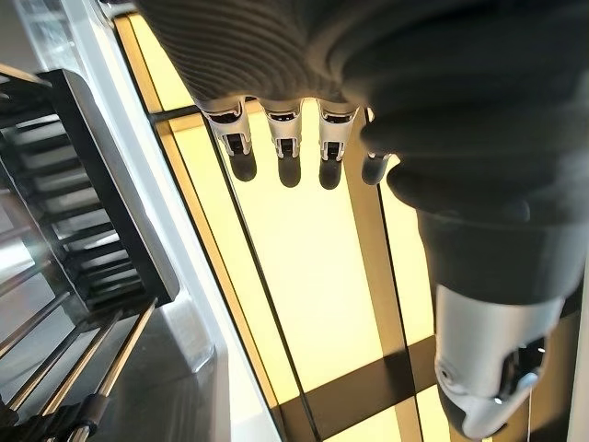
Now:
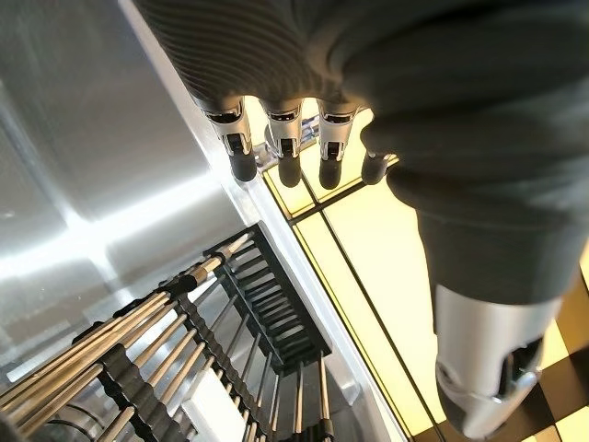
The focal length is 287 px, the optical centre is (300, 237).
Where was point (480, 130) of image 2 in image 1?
on the gripper
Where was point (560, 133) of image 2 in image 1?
on the gripper
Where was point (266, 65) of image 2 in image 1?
on the gripper
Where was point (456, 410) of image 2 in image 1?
on the gripper
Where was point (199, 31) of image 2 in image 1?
on the gripper
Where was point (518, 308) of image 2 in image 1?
on the gripper
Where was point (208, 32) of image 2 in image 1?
on the gripper
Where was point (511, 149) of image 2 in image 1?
on the gripper
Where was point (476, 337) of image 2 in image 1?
on the gripper
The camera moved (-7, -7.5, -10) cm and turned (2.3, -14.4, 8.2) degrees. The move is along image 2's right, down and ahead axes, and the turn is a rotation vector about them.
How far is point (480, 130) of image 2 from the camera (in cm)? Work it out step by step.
In image 1: it moves with the camera, so can't triangulate
Estimated depth ≈ 5.0 cm
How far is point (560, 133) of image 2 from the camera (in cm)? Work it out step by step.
In image 1: it moves with the camera, so can't triangulate
Estimated depth ≈ 4.6 cm
